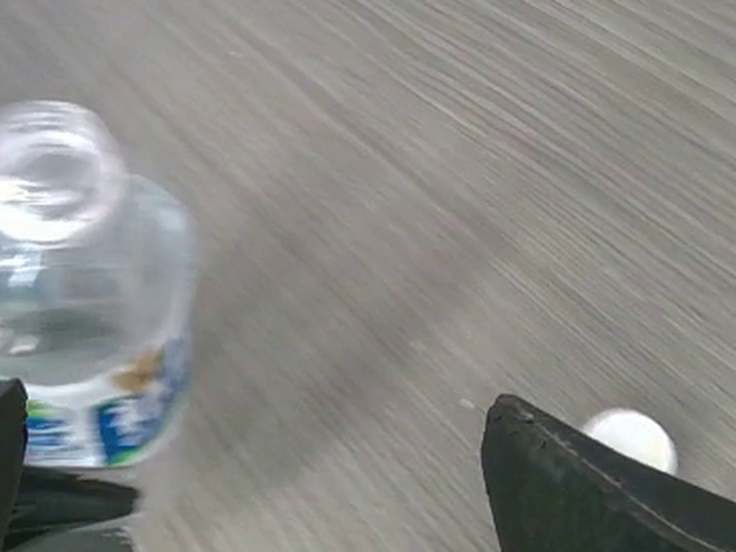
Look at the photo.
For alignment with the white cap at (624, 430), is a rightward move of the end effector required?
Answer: yep
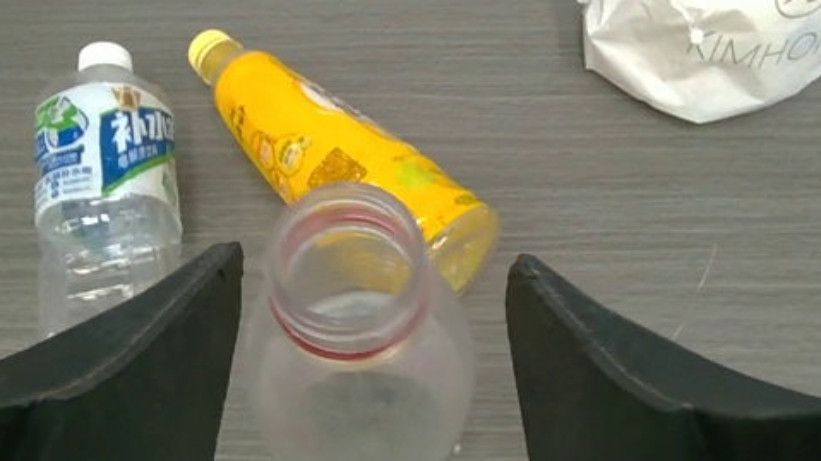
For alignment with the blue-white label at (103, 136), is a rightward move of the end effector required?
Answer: nope
